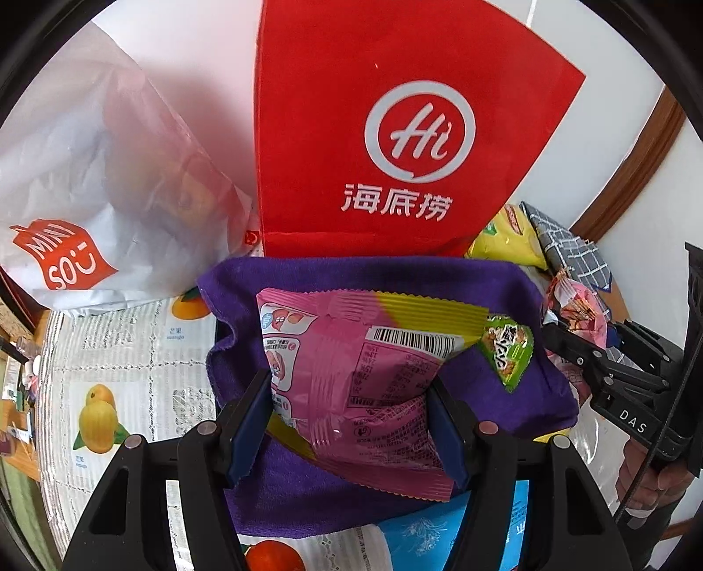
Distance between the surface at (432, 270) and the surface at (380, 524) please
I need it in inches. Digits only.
9
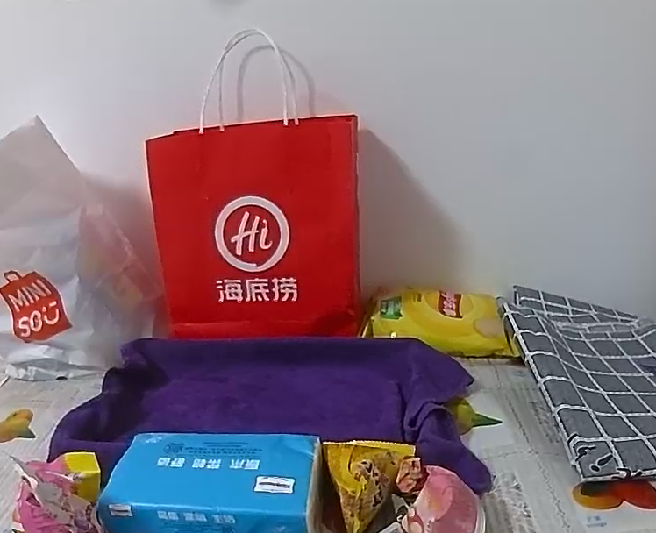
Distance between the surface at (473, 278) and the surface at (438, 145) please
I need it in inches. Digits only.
7
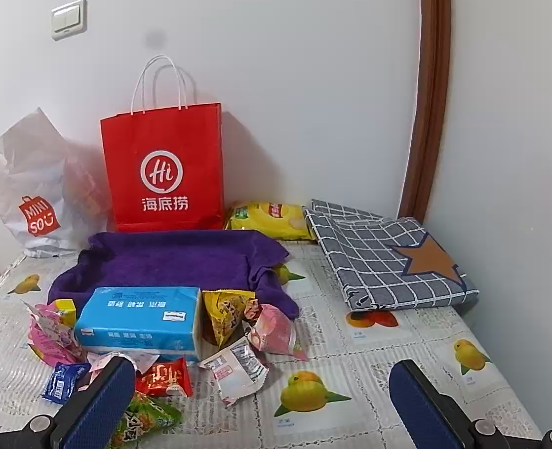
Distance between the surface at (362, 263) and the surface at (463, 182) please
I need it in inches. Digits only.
11
